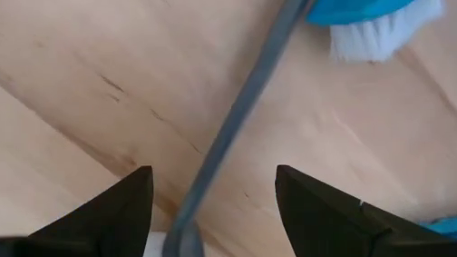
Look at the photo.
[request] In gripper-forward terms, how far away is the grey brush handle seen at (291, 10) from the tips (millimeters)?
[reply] 40 mm.
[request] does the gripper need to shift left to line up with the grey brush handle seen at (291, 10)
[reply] No.
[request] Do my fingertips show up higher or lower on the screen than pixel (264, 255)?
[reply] Higher.
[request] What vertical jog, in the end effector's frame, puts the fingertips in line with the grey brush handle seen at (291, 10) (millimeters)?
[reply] Up 61 mm.
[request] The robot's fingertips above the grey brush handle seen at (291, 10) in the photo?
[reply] No.
